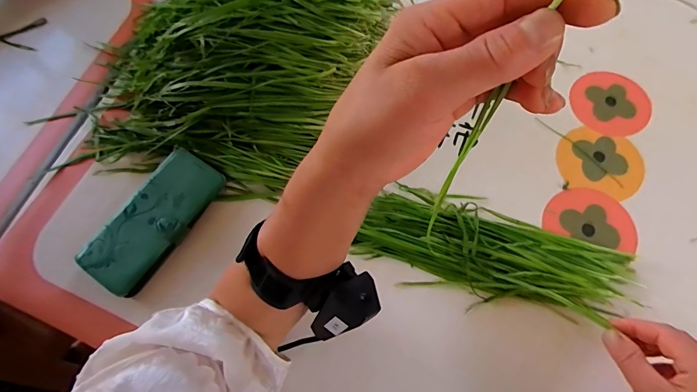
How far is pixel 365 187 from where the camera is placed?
21.1 cm

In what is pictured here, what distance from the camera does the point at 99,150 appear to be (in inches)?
18.25

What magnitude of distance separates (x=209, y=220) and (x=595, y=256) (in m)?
0.410

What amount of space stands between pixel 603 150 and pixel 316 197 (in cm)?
40.0

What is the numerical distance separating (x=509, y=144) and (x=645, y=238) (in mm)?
169

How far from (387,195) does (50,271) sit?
368mm

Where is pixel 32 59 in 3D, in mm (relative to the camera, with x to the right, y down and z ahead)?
(-486, -211, 601)

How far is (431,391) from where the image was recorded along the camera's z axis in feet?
1.197

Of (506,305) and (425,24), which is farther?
(506,305)

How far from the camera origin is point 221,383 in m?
0.280

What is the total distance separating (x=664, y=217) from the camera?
0.420m

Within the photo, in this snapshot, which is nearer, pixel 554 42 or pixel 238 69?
pixel 554 42

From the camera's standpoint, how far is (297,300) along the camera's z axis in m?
0.293

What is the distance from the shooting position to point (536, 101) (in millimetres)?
178

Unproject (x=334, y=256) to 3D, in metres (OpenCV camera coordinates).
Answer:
(-0.010, 0.041, 0.267)

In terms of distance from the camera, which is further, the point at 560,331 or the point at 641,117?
the point at 641,117

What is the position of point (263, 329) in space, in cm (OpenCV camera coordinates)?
(-6.9, 10.8, 31.5)

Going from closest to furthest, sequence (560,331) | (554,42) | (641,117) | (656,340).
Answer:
(554,42) → (656,340) → (560,331) → (641,117)

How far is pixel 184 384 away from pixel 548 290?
0.330m

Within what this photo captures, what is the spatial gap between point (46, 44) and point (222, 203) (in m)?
0.425

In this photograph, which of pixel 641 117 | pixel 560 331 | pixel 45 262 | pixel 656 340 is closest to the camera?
pixel 656 340

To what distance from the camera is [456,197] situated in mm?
430

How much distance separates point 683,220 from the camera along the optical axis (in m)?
0.418
